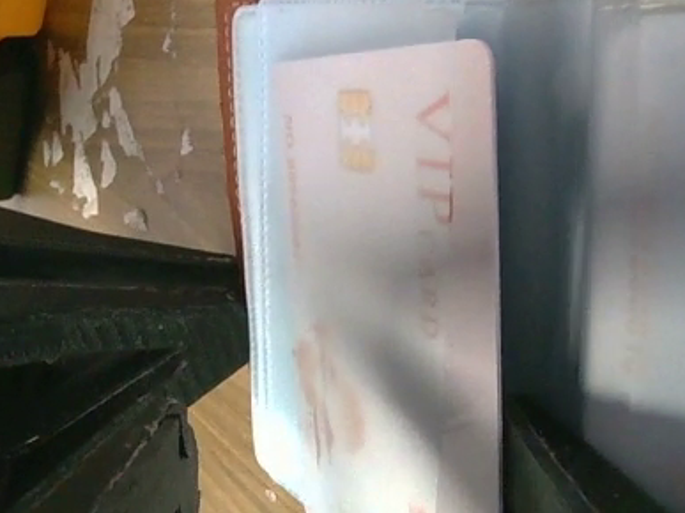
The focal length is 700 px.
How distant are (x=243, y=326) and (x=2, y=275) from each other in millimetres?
52

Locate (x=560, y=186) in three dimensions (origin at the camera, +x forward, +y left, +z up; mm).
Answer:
(79, -25, 8)

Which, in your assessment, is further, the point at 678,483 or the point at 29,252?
the point at 29,252

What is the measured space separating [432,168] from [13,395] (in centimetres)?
11.5

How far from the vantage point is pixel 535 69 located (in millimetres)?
79

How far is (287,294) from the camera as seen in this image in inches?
4.90

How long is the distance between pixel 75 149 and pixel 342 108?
0.614ft

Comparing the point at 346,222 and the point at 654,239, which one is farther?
the point at 346,222

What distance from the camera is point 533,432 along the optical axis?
0.082m

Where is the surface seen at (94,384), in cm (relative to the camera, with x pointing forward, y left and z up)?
(14.9, 5.3, -2.7)

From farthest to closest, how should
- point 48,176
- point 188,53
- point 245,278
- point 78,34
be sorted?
point 48,176 > point 78,34 > point 188,53 > point 245,278

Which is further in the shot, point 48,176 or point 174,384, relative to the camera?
point 48,176

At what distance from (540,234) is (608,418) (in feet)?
0.071

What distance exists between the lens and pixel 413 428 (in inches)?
3.81

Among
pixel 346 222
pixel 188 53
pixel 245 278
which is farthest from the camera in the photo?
pixel 188 53

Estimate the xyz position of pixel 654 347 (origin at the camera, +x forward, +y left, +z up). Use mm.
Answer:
(72, -32, -9)

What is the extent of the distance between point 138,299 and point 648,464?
9.3 centimetres

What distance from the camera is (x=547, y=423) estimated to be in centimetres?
8.3

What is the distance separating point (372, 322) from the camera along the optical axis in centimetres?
10.1

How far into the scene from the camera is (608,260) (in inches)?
2.94

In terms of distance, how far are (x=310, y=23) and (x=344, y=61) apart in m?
0.016

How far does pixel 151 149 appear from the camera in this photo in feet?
0.640

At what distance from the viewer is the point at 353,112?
0.096m
